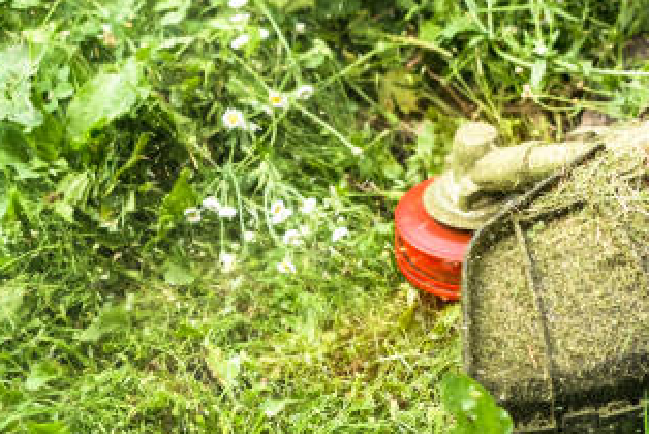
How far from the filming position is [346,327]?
8.75 feet

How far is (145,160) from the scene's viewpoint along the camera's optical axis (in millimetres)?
2913

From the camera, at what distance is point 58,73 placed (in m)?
2.88

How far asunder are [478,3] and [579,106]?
1.46ft

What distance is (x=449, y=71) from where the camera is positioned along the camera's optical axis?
3196mm

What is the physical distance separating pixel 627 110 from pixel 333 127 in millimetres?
727

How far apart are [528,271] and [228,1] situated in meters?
1.30

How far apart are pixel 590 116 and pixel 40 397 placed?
60.1 inches

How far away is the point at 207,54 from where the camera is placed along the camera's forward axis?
3082mm

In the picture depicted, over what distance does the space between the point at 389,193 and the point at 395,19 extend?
2.09ft

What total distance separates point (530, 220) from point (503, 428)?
1.57 ft

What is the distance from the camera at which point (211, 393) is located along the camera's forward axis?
8.36 feet

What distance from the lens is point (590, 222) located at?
227 centimetres

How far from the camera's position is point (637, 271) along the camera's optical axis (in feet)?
7.26

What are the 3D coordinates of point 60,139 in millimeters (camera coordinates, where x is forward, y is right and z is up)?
(2776, -617, 181)

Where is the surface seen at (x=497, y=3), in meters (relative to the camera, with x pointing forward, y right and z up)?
(3.24, 0.46, 0.57)

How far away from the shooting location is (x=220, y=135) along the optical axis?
3.02 meters

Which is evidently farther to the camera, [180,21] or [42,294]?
[180,21]

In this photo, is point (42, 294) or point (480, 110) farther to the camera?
point (480, 110)

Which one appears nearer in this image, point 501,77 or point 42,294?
point 42,294

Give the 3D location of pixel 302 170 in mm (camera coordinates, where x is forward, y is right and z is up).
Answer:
(3032, -56, 118)
